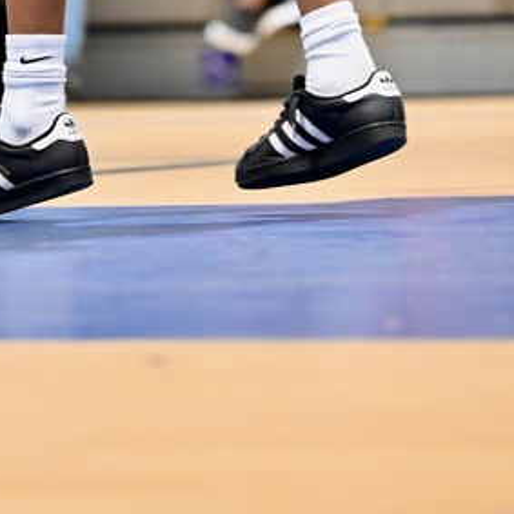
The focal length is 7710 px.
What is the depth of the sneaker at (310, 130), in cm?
1045.0
